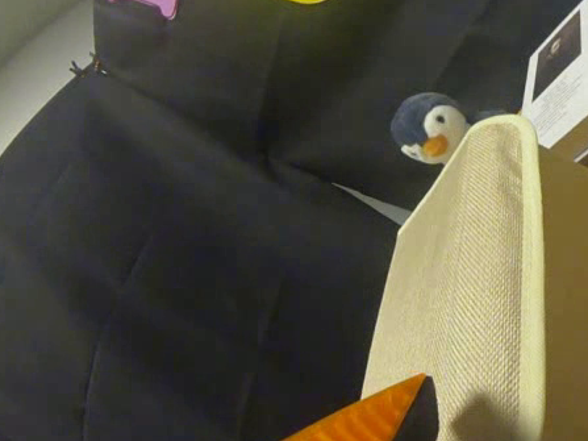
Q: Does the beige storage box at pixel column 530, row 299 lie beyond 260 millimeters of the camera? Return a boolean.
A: false
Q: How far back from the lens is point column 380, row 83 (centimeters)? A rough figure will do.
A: The depth is 93 centimeters.
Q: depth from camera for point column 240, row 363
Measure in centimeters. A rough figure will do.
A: The camera is 94 centimeters from point column 240, row 363.
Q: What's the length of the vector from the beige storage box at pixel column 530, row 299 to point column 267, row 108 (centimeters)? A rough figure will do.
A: approx 108 centimeters
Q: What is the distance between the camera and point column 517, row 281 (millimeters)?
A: Its depth is about 167 millimeters.
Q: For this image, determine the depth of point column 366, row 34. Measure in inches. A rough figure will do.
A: Approximately 33 inches.
